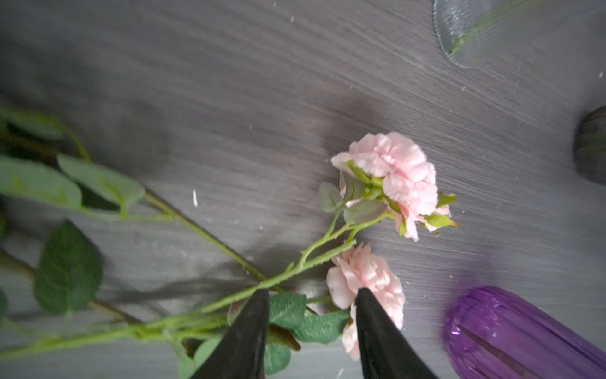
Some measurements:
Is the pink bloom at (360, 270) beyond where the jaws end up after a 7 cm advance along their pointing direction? Nope.
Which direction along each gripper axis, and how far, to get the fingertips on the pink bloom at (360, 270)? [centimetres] 3.8 cm to the right / 3.6 cm down / 4.9 cm forward.
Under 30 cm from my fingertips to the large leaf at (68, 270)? Yep.
